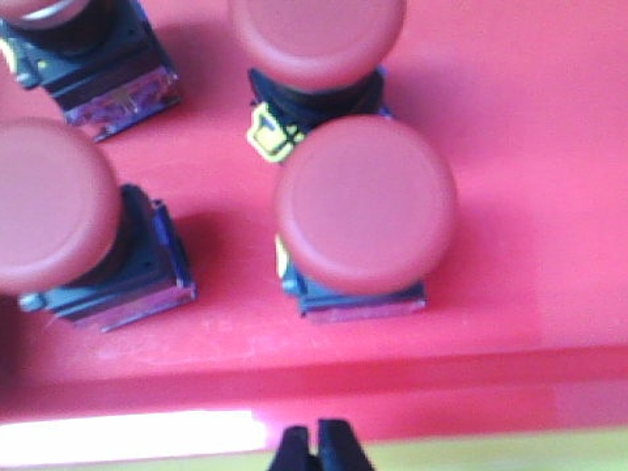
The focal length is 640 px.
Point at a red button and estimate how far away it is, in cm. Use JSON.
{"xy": [365, 195], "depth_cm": 13.1}
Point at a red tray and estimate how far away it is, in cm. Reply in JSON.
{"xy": [581, 310], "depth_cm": 20.3}
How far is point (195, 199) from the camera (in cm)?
21.2
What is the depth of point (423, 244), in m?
0.129
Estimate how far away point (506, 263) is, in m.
0.207
